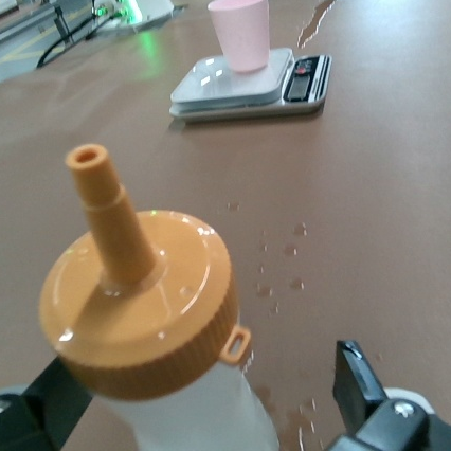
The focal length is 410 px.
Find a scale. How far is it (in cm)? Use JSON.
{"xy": [289, 88], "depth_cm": 51.3}
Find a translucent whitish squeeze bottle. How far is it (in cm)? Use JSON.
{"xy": [139, 312], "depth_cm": 9.5}
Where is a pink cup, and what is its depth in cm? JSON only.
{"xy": [239, 16], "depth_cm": 48.4}
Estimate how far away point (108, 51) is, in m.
0.920
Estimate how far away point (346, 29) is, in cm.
70.2
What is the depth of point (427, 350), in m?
0.242
